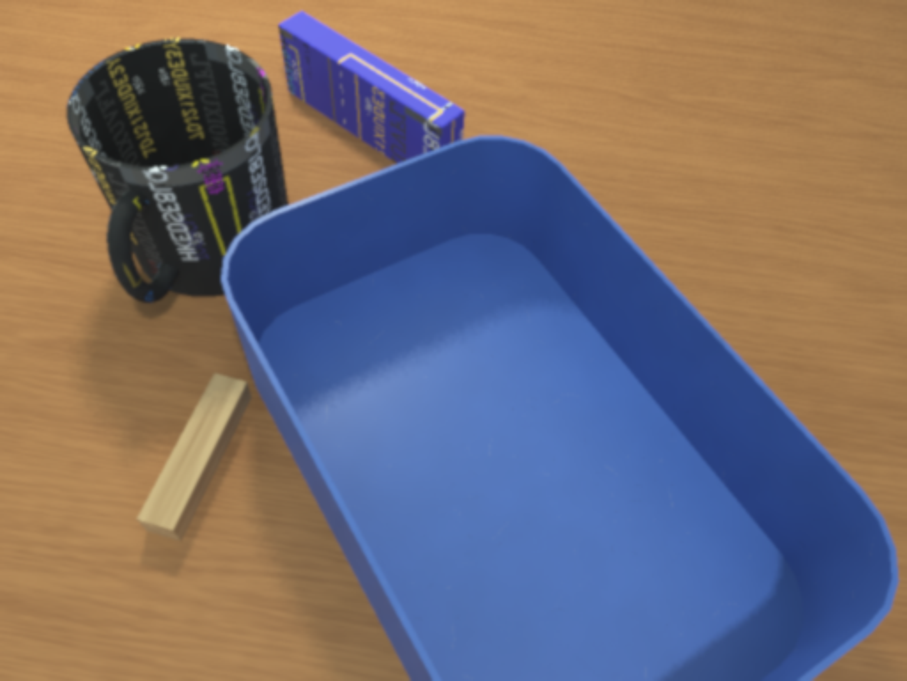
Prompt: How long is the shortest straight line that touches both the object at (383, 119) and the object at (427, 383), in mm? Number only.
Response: 37

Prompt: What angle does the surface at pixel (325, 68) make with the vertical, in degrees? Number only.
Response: 0

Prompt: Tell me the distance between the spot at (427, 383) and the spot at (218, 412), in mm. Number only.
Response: 103

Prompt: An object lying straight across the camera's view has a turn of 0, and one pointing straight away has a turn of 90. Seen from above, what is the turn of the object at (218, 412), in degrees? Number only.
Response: 74

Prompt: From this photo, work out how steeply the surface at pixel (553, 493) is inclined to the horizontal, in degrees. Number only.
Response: 0

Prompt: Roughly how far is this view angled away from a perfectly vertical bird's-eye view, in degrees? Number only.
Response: 33

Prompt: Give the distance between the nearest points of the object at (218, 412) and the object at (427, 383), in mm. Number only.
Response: 4

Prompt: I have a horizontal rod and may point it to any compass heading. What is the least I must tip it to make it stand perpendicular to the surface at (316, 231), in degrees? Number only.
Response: 0

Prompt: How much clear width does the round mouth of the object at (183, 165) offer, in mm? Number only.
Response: 89

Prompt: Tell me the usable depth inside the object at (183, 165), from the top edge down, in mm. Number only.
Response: 94

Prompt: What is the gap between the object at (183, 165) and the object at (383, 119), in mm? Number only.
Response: 69

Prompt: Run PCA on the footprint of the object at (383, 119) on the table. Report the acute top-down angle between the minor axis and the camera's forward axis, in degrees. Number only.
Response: 40

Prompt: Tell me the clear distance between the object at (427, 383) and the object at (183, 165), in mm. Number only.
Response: 23

